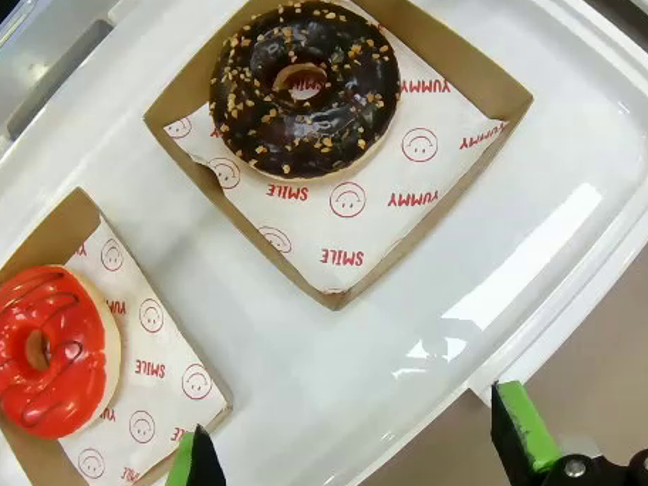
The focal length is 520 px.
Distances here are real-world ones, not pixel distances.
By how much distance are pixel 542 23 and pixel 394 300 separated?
0.557 feet

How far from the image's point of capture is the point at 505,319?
0.232m

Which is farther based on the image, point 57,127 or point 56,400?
point 57,127

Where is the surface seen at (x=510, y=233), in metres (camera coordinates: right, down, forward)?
(0.092, -0.005, 0.242)

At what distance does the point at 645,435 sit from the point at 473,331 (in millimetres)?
127

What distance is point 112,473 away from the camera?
0.226m

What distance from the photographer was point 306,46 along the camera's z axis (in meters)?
0.237

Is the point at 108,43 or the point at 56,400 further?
the point at 108,43

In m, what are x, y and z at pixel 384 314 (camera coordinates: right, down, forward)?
(0.028, 0.033, 0.239)

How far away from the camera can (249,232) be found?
0.791 ft

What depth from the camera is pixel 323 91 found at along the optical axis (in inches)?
9.32

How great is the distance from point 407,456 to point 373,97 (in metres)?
0.170

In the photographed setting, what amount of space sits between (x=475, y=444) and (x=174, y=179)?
202 mm

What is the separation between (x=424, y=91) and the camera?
0.255 m

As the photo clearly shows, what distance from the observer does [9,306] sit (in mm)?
222

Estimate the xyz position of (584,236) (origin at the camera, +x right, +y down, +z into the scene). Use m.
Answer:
(0.130, -0.004, 0.234)

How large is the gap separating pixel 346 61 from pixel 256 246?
3.83 inches

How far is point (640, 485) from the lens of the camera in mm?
91

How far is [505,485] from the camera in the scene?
0.230 meters

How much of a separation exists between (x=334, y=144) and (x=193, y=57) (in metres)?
0.088
